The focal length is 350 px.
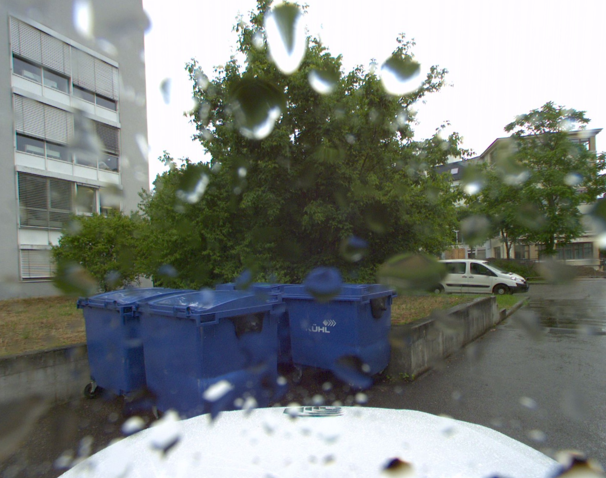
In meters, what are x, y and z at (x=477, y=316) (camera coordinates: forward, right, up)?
(7.54, 3.82, -1.66)

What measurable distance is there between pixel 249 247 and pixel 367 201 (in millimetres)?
3065

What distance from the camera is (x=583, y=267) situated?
1706 inches

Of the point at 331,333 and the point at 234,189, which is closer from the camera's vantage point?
the point at 331,333

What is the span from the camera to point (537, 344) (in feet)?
21.4

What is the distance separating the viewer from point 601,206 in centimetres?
5261

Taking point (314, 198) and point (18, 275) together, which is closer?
point (314, 198)

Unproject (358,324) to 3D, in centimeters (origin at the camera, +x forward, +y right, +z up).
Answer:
(408, 66, -100)

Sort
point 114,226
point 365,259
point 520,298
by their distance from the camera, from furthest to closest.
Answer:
point 520,298 → point 114,226 → point 365,259

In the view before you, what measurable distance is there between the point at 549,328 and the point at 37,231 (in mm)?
18452

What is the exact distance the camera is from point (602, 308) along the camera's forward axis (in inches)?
447

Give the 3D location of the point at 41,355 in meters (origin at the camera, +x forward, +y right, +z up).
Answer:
(3.99, -3.00, -1.32)

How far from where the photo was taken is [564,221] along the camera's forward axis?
89.5ft

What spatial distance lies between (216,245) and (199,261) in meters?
0.66

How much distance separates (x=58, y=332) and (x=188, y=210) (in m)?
3.86

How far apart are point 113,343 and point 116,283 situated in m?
10.6

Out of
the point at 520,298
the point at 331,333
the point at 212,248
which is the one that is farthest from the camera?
the point at 520,298

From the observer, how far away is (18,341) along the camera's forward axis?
487 cm

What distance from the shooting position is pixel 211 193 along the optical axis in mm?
8656

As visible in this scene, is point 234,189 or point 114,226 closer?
point 234,189

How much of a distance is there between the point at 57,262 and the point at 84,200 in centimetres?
1124

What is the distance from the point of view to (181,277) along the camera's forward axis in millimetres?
9439

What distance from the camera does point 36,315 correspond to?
7995 millimetres
